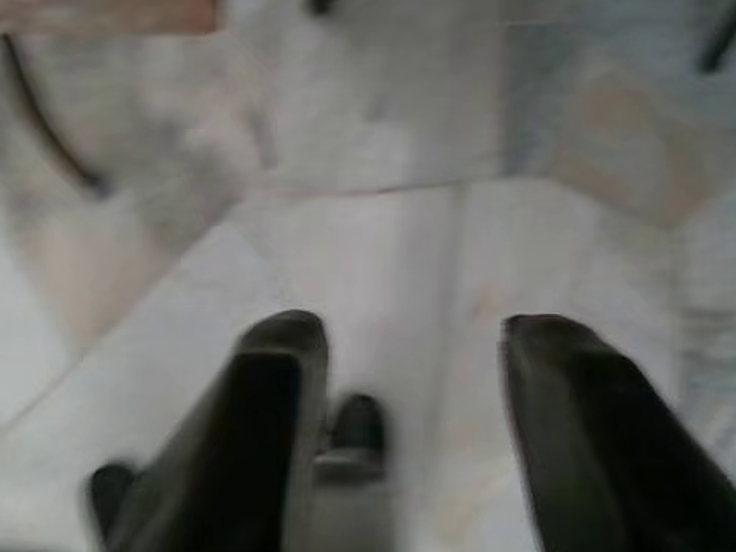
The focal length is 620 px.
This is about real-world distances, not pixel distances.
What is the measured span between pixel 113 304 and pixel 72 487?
0.647 feet

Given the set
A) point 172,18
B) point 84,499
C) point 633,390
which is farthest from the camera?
point 84,499

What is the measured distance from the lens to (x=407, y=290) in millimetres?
650

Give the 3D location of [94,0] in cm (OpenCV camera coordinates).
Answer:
(-17.2, -17.3, 39.0)

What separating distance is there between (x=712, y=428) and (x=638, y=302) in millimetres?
148

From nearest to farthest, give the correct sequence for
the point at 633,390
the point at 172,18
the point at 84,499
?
1. the point at 633,390
2. the point at 172,18
3. the point at 84,499

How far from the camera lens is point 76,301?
659mm

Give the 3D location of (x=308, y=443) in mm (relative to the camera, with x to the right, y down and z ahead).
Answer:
(-7, 21, 77)

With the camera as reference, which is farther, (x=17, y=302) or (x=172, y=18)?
(x=17, y=302)

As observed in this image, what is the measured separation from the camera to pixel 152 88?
681 mm

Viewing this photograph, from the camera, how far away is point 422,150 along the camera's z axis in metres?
0.665

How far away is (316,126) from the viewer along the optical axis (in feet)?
2.201

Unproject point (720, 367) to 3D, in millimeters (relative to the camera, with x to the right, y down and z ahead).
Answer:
(366, 96, 626)

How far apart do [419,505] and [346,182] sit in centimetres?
34.9

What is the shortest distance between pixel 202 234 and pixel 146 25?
277 millimetres

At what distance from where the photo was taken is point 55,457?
643mm

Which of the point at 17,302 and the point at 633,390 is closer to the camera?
the point at 633,390

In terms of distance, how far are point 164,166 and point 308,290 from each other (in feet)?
0.686

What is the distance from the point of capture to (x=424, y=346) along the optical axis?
0.644 metres

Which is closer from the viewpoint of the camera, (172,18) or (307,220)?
(172,18)

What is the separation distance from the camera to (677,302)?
63.8 cm

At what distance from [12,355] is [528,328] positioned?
697 mm

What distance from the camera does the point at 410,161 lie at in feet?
2.178
